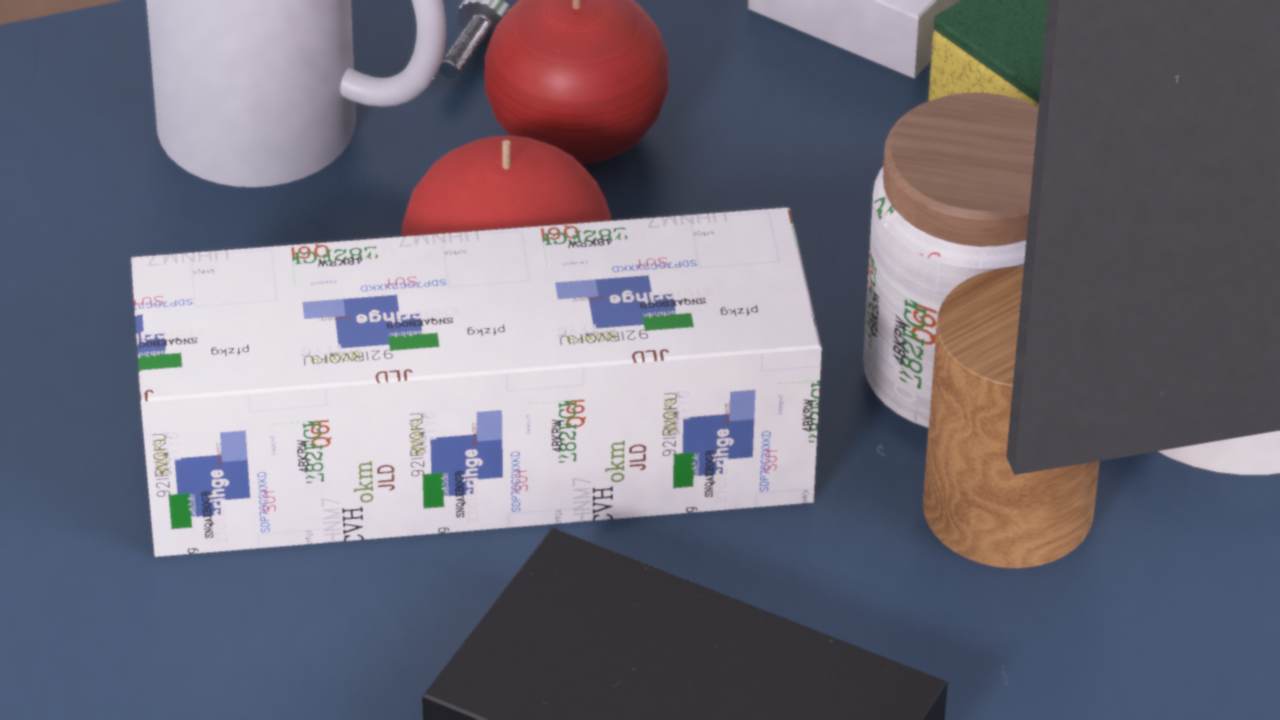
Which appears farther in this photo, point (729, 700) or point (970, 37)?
point (970, 37)

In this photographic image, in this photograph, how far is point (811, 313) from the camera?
56.05 inches

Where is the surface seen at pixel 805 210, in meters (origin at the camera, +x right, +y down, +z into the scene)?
(0.057, -0.051, 1.563)

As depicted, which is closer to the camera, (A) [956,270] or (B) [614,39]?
(A) [956,270]

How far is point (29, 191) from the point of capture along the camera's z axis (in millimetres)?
1566

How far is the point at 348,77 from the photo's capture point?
1.563m

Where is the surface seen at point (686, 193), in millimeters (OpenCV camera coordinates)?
(16, -57, 1569)

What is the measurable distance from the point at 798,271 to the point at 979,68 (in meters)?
0.164

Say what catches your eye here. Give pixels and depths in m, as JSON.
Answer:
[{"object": "bolt", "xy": [473, 32], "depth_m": 1.611}]

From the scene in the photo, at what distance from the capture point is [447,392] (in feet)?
4.613

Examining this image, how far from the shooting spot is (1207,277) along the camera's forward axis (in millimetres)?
1305

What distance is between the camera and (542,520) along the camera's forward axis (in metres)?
1.450

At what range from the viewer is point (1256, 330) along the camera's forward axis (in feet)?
4.347

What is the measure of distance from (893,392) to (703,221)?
0.283 feet

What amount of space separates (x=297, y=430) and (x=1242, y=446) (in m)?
0.304

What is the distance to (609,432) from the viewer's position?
4.681ft

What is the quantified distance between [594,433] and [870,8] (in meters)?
0.251

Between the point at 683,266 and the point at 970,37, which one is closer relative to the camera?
the point at 683,266
